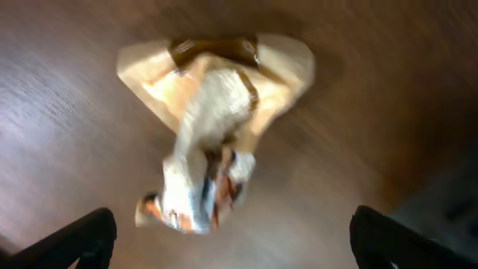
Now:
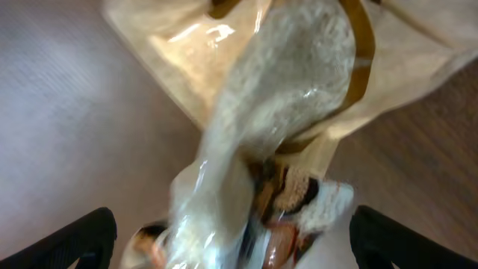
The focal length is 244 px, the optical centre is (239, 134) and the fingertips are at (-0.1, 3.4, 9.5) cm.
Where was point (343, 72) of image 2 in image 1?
[245, 99]
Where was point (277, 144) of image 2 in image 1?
[220, 138]
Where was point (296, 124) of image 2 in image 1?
[229, 127]
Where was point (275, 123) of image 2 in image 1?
[218, 127]
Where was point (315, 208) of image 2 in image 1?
[236, 167]
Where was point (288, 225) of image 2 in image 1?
[224, 177]
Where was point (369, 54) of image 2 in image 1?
[254, 90]
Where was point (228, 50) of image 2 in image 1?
[187, 91]
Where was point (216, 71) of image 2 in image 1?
[181, 101]
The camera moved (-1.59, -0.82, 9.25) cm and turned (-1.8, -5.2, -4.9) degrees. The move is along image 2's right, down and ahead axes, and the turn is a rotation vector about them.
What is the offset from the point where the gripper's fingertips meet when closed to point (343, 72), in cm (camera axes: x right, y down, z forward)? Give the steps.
Same point in image 1: (245, 99)
Lens distortion: small
Without the rotation = (245, 99) rotated by (1.8, 5.2, 4.9) degrees = (271, 92)
Disparity in x = 271 − 343 = -72 px
Pixels from centre = 271 − 239 = 32 px
Depth = (focal length × move right − pixels from centre × move ahead) ÷ disparity = (244 × (-1.59) − 32 × 9.25) ÷ (-72) = (-387.96 − 296) ÷ (-72) = -683.96 ÷ (-72) = 9.5 cm
Right of the camera = (x − centre x) × depth ÷ focal length = (343 − 239) × 9.5 ÷ 244 = 4.0 cm
Down from the camera = (y − centre y) × depth ÷ focal length = (72 − 134) × 9.5 ÷ 244 = -2.4 cm
Offset = (right, down, depth) − fingertips = (4.0, -2.4, 9.5) − (-0.1, 3.4, 9.5) = (4.1, -5.8, 0.0) cm
If I closed now, would that point be between the fingertips? no
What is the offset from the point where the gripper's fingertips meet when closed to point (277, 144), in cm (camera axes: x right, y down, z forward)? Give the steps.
Same point in image 1: (220, 138)
Lens distortion: small
Without the rotation = (220, 138) rotated by (1.8, 5.2, 4.9) degrees = (242, 130)
Disparity in x = 242 − 277 = -35 px
Pixels from centre = 242 − 239 = 3 px
Depth = (focal length × move right − pixels from centre × move ahead) ÷ disparity = (244 × (-1.59) − 3 × 9.25) ÷ (-35) = (-387.96 − 27.75) ÷ (-35) = -415.71 ÷ (-35) = 11.9 cm
Right of the camera = (x − centre x) × depth ÷ focal length = (277 − 239) × 11.9 ÷ 244 = 1.9 cm
Down from the camera = (y − centre y) × depth ÷ focal length = (144 − 134) × 11.9 ÷ 244 = 0.5 cm
Offset = (right, down, depth) − fingertips = (1.9, 0.5, 11.9) − (-0.1, 3.4, 9.5) = (2.0, -2.9, 2.4) cm
If I closed now, would that point be between the fingertips? no
